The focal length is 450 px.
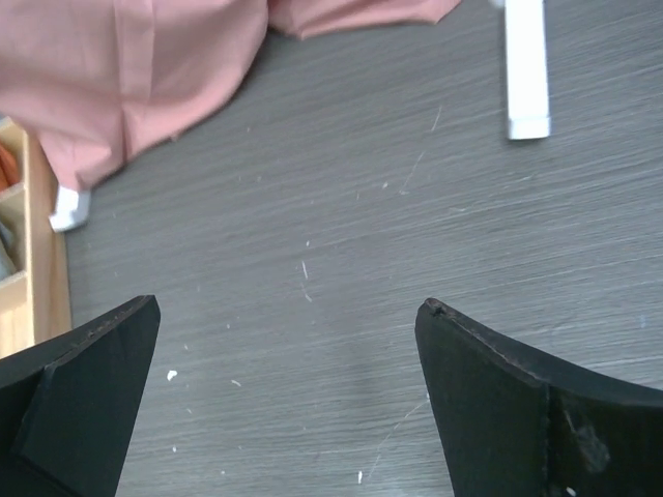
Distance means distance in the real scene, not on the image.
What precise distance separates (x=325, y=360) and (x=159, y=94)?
0.32m

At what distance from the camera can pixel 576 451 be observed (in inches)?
2.74

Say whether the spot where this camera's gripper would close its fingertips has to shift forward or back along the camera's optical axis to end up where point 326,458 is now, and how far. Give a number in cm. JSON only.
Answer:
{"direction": "forward", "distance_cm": 18.9}

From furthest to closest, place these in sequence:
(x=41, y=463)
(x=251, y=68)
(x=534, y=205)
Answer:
(x=251, y=68) → (x=534, y=205) → (x=41, y=463)

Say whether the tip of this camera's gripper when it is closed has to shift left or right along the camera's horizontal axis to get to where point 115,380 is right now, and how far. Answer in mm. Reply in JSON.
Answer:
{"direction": "left", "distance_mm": 40}

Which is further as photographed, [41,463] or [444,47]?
[444,47]

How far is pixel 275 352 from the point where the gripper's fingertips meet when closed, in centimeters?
23.9

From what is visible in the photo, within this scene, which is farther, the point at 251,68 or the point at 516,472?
the point at 251,68

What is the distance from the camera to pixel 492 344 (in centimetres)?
10.4

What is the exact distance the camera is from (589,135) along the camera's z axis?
38.2 cm

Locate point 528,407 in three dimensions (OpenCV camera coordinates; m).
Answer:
(0.035, 0.028, 0.083)

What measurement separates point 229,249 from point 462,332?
13.20 inches

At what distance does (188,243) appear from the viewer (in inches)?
17.12

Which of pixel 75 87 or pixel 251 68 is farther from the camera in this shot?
pixel 251 68

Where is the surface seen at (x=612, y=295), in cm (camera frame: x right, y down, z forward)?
(19.9, 3.4, 33.5)

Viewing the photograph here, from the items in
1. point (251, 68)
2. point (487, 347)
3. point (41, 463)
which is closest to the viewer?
point (41, 463)

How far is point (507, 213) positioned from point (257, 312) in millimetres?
224

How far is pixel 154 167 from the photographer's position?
1.579 ft

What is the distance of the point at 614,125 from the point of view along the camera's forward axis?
38.1 cm

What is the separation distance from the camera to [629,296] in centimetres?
33.3

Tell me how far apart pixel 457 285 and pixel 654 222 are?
146 millimetres

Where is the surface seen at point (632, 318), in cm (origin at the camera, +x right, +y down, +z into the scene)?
(20.8, 4.9, 32.8)

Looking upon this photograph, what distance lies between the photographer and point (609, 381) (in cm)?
8.4

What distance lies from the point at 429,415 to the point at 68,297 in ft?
1.22

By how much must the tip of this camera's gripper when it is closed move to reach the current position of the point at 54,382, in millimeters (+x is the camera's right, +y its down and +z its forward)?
(-37, 6, -66)

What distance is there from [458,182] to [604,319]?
149mm

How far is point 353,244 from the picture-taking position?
394 mm
